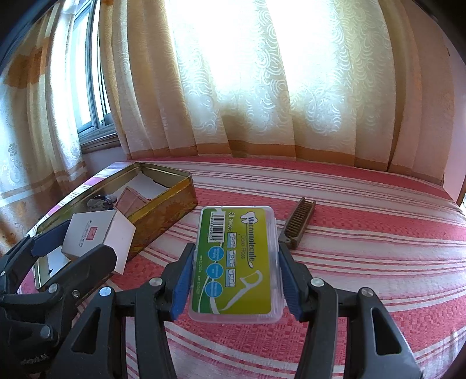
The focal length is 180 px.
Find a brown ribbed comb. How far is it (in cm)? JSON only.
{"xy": [291, 233], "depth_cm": 19.8}
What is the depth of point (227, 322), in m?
0.08
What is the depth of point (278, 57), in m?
0.27
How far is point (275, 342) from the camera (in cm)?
11.1
